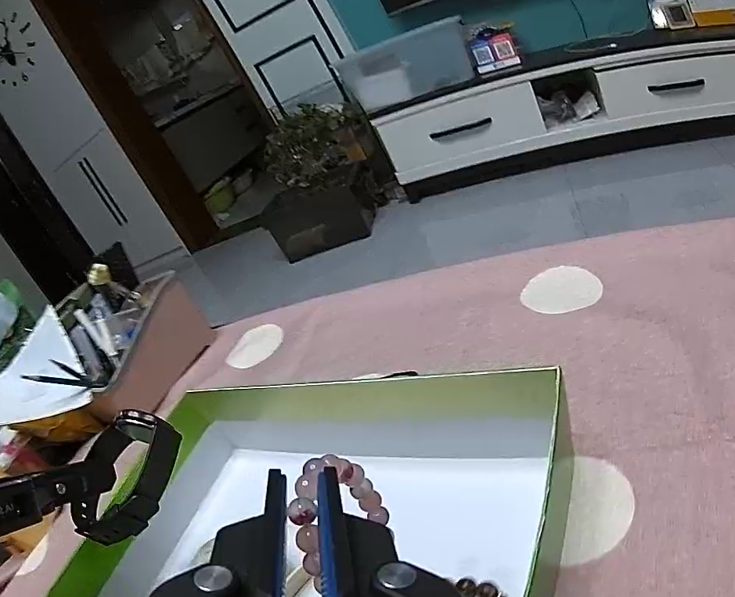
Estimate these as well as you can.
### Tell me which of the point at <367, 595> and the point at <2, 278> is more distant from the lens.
Comparing the point at <2, 278> and the point at <367, 595>, the more distant object is the point at <2, 278>.

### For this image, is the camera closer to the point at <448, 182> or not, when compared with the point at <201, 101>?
yes

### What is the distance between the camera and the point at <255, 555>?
The camera sees the point at <255, 555> at a depth of 8 centimetres.

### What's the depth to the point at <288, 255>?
The point at <288, 255> is at a depth of 192 centimetres.

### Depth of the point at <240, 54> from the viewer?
The z-distance from the camera to the point at <240, 54> is 193 centimetres.

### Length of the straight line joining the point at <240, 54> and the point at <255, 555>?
The point at <240, 54> and the point at <255, 555> sit about 225 centimetres from each other.

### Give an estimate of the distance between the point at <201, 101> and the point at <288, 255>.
The distance from the point at <201, 101> to the point at <288, 255> is 208 centimetres.

